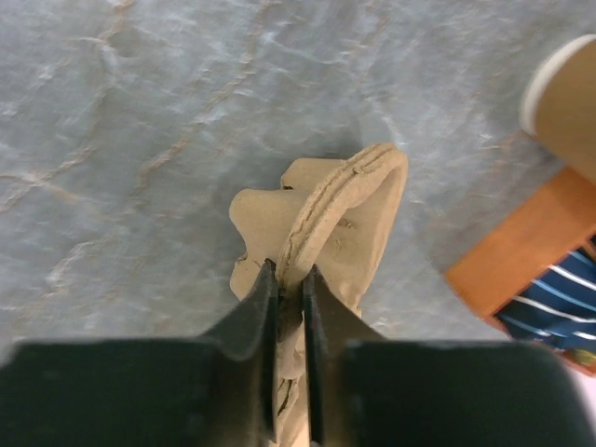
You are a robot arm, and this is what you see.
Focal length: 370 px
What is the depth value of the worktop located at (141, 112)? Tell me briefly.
Depth: 0.158 metres.
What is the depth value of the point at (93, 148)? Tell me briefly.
Depth: 0.162 metres.
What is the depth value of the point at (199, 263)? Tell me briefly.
Depth: 0.219 metres.
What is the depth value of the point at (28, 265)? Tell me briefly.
Depth: 0.187 metres.
